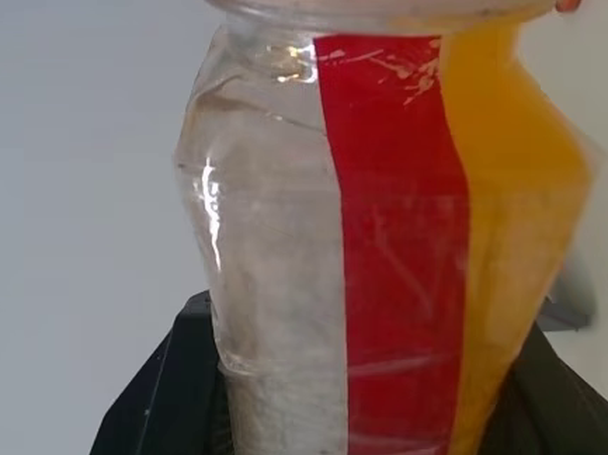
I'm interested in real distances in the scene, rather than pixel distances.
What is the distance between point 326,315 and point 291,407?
14 millimetres

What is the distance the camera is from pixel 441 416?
0.066 metres

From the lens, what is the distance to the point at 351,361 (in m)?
0.063

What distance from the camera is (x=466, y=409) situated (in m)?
0.066

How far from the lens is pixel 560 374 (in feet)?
0.215

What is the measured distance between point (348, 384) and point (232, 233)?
0.072 ft

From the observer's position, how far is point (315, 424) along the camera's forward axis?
0.219 ft

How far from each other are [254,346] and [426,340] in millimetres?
20

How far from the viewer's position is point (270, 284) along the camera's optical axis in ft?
0.203

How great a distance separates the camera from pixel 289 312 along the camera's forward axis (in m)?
0.062

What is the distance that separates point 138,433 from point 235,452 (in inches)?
0.69

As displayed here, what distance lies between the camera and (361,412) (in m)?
0.065

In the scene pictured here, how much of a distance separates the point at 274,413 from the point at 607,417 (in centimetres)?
3.9

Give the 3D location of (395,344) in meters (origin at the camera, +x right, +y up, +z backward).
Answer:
(0.010, -0.013, -0.061)

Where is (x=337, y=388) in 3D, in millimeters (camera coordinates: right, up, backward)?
(4, -19, -64)

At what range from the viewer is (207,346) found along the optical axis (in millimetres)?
69

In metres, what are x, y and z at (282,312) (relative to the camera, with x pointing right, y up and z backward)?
(-0.002, -0.010, -0.062)
